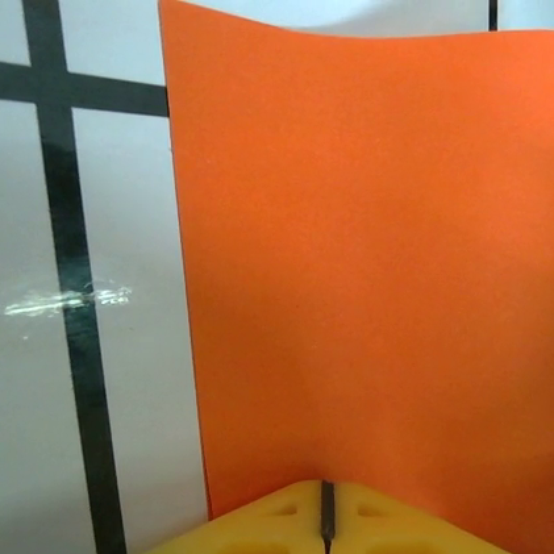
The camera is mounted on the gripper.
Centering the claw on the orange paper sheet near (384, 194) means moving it 0.01 meters right and 0.05 meters up.
